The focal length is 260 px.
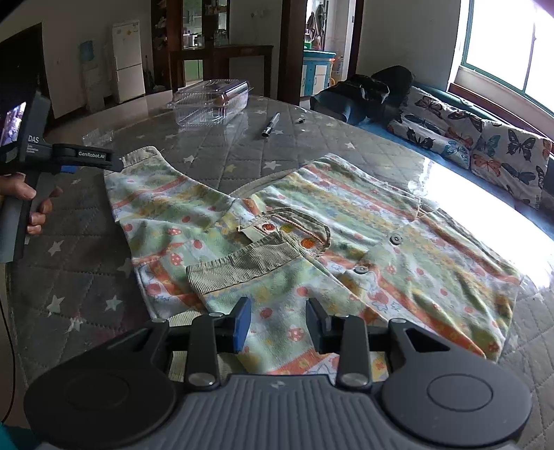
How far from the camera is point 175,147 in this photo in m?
0.429

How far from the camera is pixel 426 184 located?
0.378 m

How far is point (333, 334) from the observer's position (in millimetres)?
87

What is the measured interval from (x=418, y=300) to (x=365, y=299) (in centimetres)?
5.7

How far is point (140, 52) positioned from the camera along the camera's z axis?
10.032 ft

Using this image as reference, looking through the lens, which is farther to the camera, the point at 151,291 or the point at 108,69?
the point at 108,69

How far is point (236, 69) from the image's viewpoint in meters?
2.645

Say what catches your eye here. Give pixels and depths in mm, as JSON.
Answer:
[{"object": "small green patterned jacket", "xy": [348, 226], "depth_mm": 289}, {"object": "butterfly-print sofa", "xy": [488, 145], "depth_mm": 1215}]

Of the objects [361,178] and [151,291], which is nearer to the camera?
[151,291]

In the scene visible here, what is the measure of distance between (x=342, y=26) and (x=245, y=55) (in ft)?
7.559

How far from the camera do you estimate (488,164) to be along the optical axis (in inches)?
47.74

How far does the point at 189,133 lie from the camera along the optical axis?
478 mm

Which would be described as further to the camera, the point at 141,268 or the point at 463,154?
the point at 463,154

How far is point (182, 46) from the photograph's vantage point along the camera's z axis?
3493 millimetres

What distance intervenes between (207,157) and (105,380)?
0.389m

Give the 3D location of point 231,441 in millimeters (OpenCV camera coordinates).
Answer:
(-8, 39, 35)

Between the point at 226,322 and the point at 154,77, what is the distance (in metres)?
5.128

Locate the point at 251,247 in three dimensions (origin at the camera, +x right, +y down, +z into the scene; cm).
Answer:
(-2.3, 2.1, 23.9)
